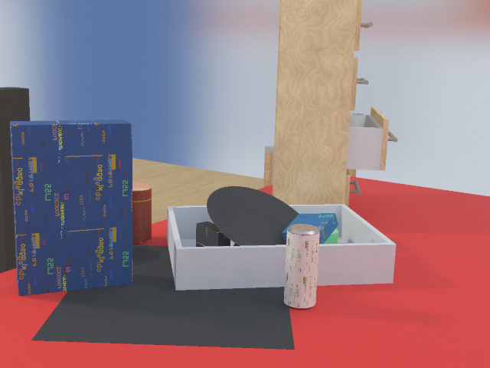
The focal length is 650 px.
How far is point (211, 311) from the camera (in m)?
1.053
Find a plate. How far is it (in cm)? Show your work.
Position in the image: (249, 215)
Opposite edges: (207, 199), (281, 232)
Size in pixels = sqrt((281 - 207)^2 + (232 - 199)^2) = 81 px
Actual size ≈ 16.3 cm
Distance from the camera = focal length * actual size / size in pixels = 650 * 16.3 / 81 = 130.8 cm
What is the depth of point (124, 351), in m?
0.910
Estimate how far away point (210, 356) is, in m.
0.903
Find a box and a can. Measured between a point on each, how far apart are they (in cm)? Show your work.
Box: pixel (72, 204), depth ≈ 109.1 cm
Can: pixel (301, 266), depth ≈ 105.1 cm
Gap in the image plane ≈ 39.2 cm
Depth gap = 109.1 - 105.1 = 4.0 cm
Distance = sqrt(gap in the image plane^2 + depth gap^2) = sqrt(39.2^2 + 4.0^2) = 39.4 cm
